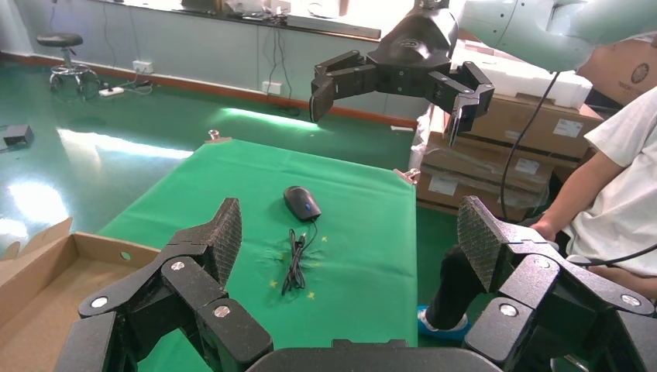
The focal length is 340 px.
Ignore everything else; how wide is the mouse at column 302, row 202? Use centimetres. 5.9
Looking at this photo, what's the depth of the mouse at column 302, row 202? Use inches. 28.6
